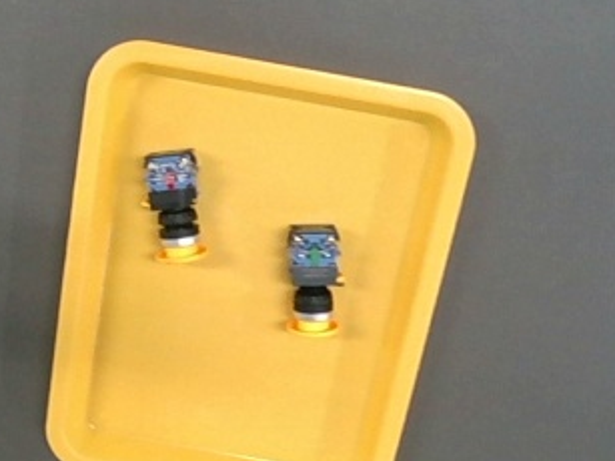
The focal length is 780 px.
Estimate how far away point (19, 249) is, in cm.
59.3
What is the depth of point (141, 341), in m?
0.603
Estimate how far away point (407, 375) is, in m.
0.568
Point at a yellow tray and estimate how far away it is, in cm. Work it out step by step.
Pixel: (187, 389)
Endpoints: (66, 248), (431, 315)
Span in pixels = √((431 − 66)² + (315 − 248)²) = 371 px
Real span ≈ 26.6 cm
Depth = focal length × real span / span in pixels = 780 × 26.6 / 371 = 55.9 cm
